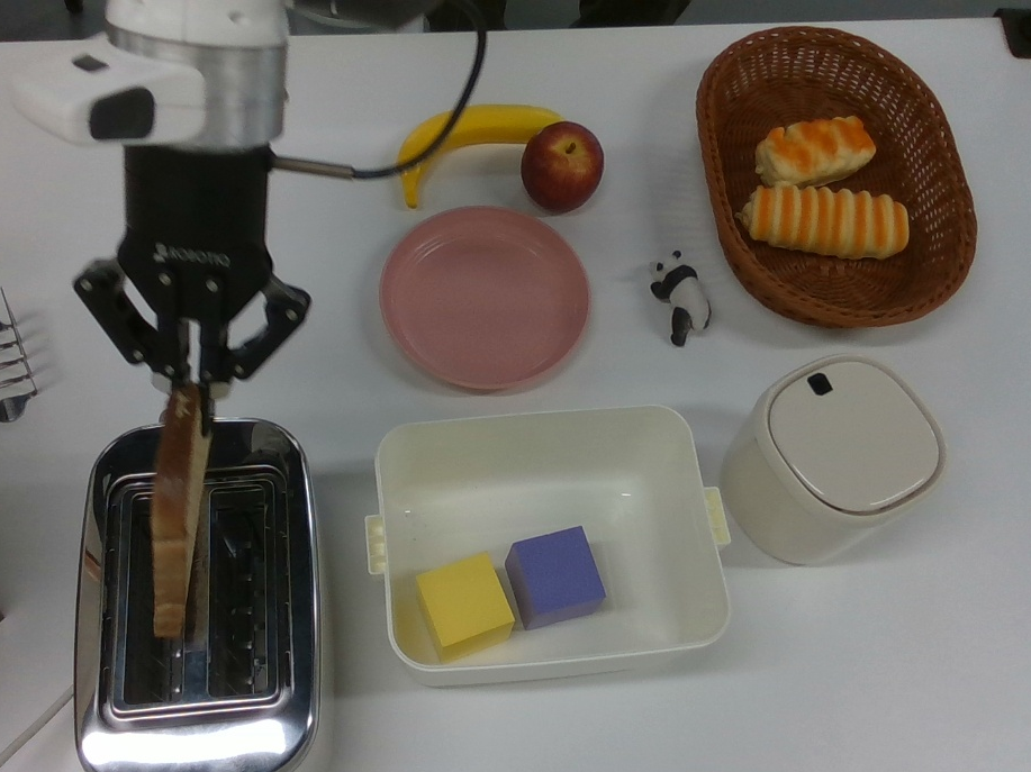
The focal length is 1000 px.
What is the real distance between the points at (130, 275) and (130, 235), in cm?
2.3
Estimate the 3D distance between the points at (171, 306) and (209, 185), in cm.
8.2
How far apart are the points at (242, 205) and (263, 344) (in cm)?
8.5
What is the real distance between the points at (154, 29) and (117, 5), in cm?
2.7
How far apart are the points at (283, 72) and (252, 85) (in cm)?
2.6
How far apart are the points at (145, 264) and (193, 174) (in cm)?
7.4
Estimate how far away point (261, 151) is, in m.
0.531
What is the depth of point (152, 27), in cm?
46.1
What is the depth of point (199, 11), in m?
0.457
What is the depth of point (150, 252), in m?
0.544
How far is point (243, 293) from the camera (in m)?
0.554
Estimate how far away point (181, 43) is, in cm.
46.0
